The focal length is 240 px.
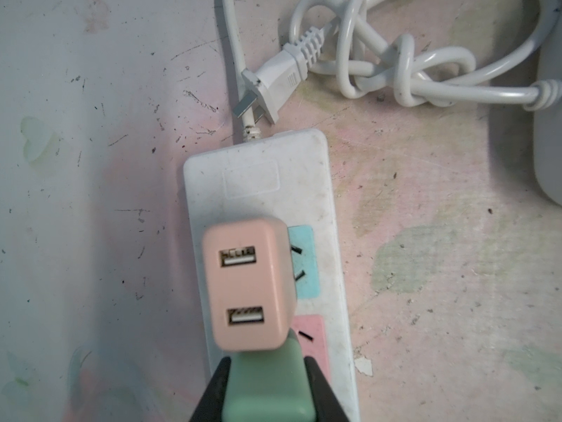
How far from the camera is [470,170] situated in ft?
0.441

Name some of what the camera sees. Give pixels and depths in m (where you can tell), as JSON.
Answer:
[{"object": "white power strip", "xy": [259, 176], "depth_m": 0.120}, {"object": "white corded plug", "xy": [278, 88], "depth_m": 0.133}, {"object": "pinkish-tan plug", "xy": [248, 285], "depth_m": 0.076}, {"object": "green plug", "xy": [268, 391]}]

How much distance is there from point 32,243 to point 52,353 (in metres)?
0.086

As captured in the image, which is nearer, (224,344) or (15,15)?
(224,344)

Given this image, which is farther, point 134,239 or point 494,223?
point 134,239

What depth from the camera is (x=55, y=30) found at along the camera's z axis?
6.93 inches

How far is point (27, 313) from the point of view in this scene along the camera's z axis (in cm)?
18.1

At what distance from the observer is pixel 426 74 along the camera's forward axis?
0.442 feet

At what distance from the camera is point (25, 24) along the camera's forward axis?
0.180 metres

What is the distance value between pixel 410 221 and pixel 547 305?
77 millimetres

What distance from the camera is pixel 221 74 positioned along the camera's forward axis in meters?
0.156

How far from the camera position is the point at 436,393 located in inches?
5.31

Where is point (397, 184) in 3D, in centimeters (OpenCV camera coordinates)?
(6.6, -1.4, 14.0)

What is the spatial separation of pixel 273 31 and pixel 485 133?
13.1cm

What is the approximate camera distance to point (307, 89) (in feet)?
0.485

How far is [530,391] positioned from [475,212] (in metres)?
0.094

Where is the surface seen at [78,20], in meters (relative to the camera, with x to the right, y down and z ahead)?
(-0.148, -0.130, 0.173)

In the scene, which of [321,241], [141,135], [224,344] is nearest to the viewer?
[224,344]
